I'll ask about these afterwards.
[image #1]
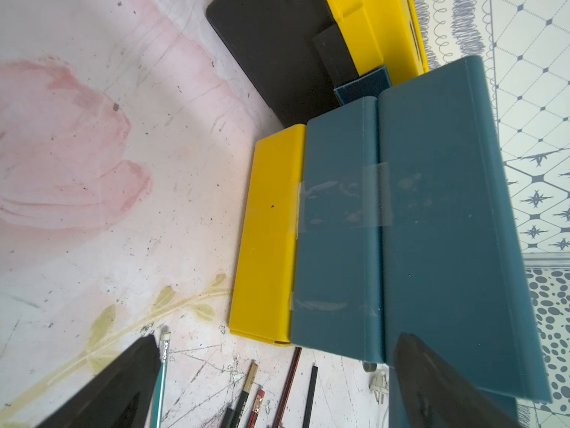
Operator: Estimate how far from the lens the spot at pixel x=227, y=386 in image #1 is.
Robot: It's about 0.251 m away.
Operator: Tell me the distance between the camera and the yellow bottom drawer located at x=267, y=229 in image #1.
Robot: Roughly 0.258 m.
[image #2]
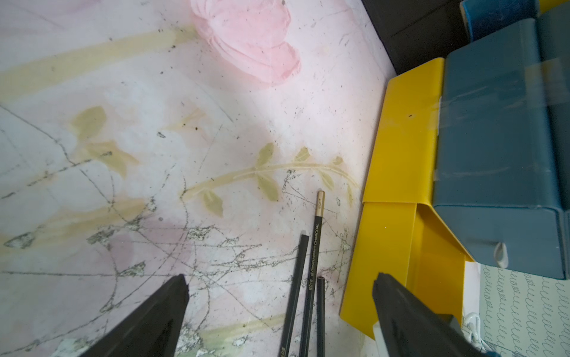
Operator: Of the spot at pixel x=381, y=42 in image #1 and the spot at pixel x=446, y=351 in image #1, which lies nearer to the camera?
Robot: That's the spot at pixel x=446, y=351 in image #1.
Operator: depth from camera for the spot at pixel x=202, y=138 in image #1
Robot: The depth is 0.259 m.
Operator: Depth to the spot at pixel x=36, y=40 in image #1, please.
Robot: Close to 0.159 m.
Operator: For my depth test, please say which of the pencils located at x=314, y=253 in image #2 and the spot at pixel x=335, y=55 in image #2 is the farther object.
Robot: The spot at pixel x=335, y=55 in image #2 is the more distant one.
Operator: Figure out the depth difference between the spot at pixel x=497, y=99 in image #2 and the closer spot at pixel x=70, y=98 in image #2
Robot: Around 0.083 m, I think.
